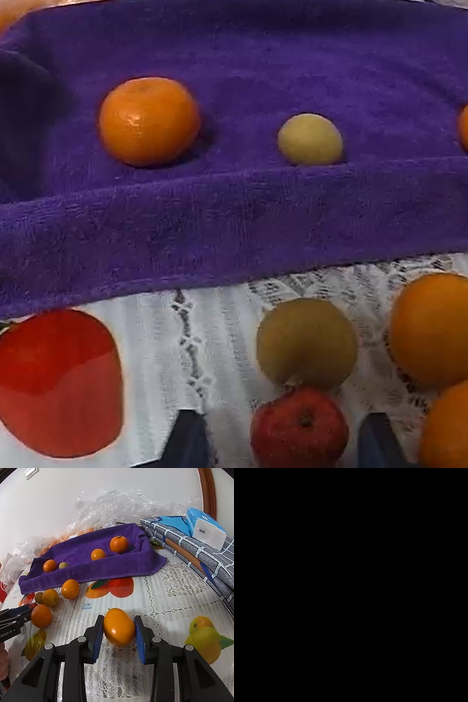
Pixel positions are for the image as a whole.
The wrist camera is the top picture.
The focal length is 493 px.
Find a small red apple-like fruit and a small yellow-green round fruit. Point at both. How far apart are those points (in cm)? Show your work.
Small red apple-like fruit: at (300, 434), depth: about 11.1 cm
Small yellow-green round fruit: at (310, 138), depth: about 18.5 cm
Offset across the image: about 9.5 cm
Depth offset = 18.5 - 11.1 = 7.4 cm
Distance = sqrt(offset across the image^2 + depth offset^2) = sqrt(9.5^2 + 7.4^2) = 12.0 cm
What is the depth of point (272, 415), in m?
0.12
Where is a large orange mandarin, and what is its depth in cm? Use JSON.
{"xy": [148, 120], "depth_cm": 17.4}
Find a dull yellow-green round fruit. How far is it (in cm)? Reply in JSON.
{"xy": [306, 342], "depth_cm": 12.6}
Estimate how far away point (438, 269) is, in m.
0.18
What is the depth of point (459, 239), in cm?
17.5
